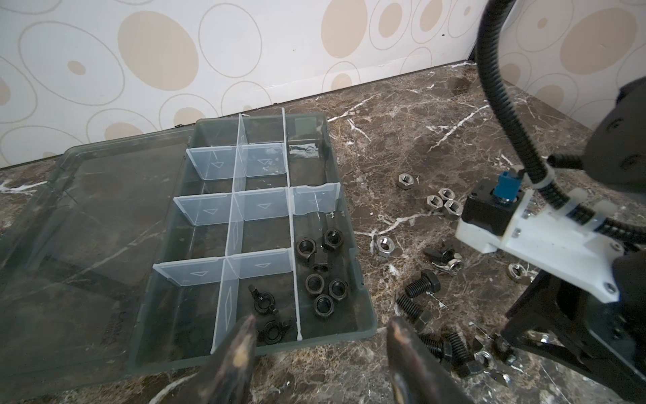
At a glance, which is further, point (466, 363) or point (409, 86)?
point (409, 86)

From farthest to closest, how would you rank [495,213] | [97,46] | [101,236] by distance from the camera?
[97,46]
[101,236]
[495,213]

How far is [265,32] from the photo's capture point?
0.405 meters

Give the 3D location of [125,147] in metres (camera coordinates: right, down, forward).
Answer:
(-0.315, -0.080, 0.365)

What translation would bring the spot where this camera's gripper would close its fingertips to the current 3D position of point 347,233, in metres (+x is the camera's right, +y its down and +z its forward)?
(0.030, -0.015, 0.161)

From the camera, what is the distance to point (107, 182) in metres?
0.329

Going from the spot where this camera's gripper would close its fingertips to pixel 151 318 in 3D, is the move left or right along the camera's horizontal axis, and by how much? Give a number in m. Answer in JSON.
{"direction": "left", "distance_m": 0.149}

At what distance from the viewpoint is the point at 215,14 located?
35.9cm

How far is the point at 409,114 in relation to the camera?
45.4 cm

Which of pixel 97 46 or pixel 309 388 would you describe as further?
pixel 97 46

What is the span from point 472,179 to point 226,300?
37.7 cm

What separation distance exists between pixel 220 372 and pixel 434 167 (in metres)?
0.385

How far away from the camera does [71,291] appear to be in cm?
24.4

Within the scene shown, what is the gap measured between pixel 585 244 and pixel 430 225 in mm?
170

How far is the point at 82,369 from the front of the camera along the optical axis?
206 mm

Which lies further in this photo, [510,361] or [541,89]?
[541,89]

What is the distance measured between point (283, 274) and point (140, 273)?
162 millimetres

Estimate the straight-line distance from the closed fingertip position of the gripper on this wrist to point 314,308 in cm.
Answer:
14.2

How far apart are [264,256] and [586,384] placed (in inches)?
12.80

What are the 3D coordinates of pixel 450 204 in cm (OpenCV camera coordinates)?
(18.2, 0.5, 31.7)

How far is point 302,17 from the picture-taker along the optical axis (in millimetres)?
412

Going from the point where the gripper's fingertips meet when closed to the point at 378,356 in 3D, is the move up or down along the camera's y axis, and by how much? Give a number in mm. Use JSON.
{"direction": "down", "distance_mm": 92}

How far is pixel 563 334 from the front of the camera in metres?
0.143

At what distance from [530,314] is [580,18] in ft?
2.127

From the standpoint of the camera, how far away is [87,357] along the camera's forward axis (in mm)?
211

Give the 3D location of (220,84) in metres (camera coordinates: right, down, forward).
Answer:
(-0.189, -0.205, 0.427)

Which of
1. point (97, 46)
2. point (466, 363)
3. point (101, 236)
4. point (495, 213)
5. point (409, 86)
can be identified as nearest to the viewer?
point (495, 213)
